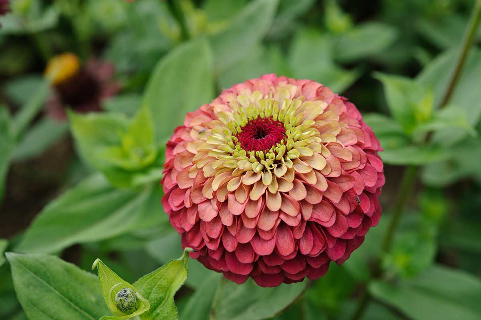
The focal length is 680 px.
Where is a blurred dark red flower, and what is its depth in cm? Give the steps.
Location: (79, 84)
Edges: (53, 91), (114, 73)
Size in the image = √((114 - 53)² + (91 - 73)²) = 64 px
Physical size ≈ 3.9 cm
Depth = focal length × physical size / size in the image = 680 × 3.9 / 64 = 41.4 cm
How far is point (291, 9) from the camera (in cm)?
42.8
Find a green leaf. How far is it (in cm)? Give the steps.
Location: (90, 215)
Edges: (15, 248), (161, 195)
Size in the image = √((161 - 15)² + (248 - 195)²) = 155 px
Physical size ≈ 6.9 cm
Depth = focal length × physical size / size in the image = 680 × 6.9 / 155 = 30.3 cm
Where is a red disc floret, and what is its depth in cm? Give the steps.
Location: (261, 134)
Edges: (238, 141), (284, 128)
Size in the image = √((284 - 238)² + (141 - 128)²) = 48 px
Physical size ≈ 1.6 cm
Depth = focal length × physical size / size in the image = 680 × 1.6 / 48 = 22.7 cm
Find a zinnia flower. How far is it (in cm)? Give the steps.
Location: (273, 180)
Edges: (164, 207), (377, 157)
Size in the image = √((377 - 164)² + (207 - 157)²) = 219 px
Physical size ≈ 7.2 cm
Depth = focal length × physical size / size in the image = 680 × 7.2 / 219 = 22.4 cm
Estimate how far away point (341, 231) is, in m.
0.216
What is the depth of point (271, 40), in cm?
46.5
